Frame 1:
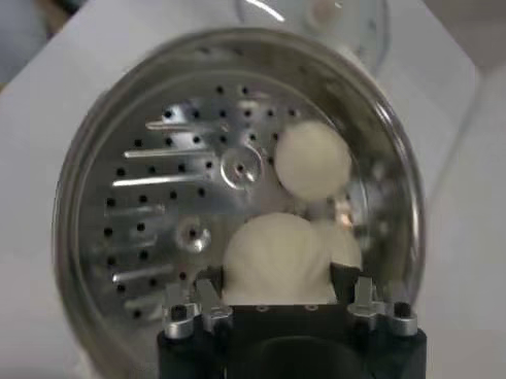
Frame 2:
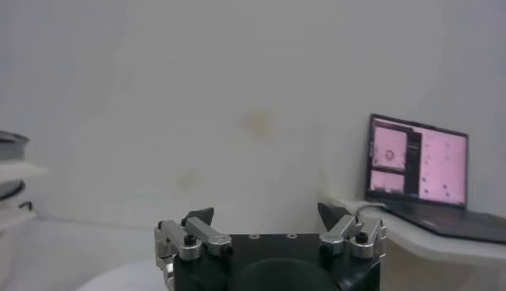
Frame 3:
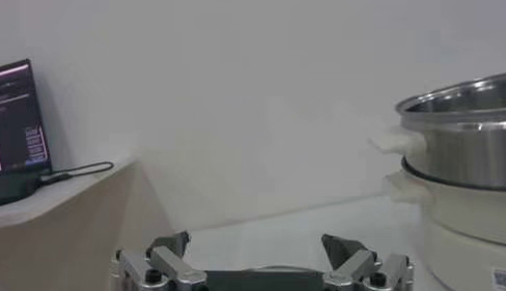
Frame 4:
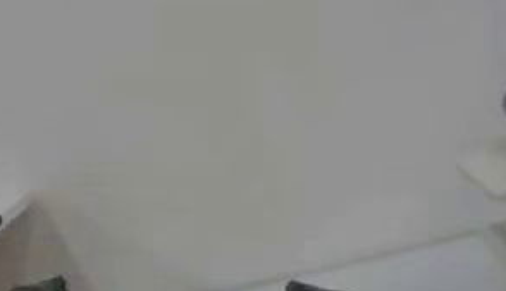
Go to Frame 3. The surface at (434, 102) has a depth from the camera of 49.8 centimeters.
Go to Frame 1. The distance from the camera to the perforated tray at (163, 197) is 29.0 centimeters.
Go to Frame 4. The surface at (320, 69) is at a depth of 70.7 centimeters.
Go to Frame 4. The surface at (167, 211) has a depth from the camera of 74.1 centimeters.
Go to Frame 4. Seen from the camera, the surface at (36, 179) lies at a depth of 73.1 centimeters.
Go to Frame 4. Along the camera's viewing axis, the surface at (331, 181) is 73.3 centimeters out.
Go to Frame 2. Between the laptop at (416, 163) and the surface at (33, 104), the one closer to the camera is the surface at (33, 104).
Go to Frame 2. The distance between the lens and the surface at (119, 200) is 66.1 centimeters.
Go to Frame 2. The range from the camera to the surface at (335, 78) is 77.0 centimeters.
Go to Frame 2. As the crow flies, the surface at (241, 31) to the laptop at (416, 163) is 65.3 centimeters.
